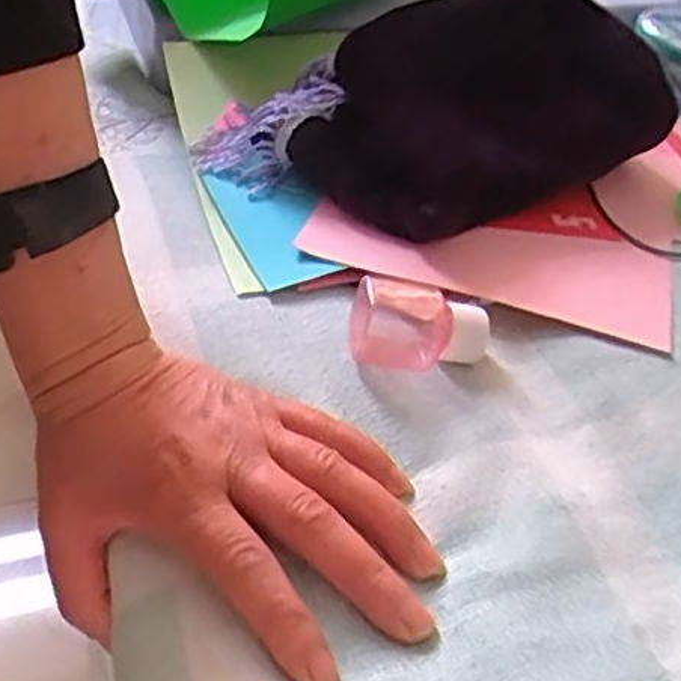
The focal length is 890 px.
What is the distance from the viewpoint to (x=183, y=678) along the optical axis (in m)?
0.280

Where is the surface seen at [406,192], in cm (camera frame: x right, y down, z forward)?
(3.1, -7.0, 42.2)

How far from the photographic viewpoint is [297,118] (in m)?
0.469

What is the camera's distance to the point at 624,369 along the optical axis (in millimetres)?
386

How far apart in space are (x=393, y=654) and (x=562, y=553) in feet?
0.235

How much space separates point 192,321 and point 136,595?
13.2 centimetres

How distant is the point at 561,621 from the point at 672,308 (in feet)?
0.609

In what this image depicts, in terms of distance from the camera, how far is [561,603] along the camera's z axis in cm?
30.7

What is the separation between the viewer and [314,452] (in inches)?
12.91

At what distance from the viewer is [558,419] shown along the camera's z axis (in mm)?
373

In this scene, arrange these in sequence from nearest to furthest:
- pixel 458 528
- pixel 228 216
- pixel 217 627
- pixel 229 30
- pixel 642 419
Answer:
pixel 217 627 → pixel 458 528 → pixel 642 419 → pixel 228 216 → pixel 229 30

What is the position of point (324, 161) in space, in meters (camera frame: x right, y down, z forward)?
(-0.008, -0.091, 0.452)

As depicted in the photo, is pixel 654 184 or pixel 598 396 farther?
pixel 654 184

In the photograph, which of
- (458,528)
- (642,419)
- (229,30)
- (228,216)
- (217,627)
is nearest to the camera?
(217,627)

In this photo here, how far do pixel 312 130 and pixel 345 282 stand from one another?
0.099 m

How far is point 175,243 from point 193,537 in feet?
0.602

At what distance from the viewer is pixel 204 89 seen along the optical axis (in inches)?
20.00

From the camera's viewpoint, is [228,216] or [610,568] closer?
[610,568]

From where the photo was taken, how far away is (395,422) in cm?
36.4

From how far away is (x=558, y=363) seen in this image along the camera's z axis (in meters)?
0.397

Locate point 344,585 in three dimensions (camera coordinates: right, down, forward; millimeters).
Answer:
(1, 82, 303)

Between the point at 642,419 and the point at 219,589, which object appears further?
the point at 642,419

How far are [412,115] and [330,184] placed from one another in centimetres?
5.3
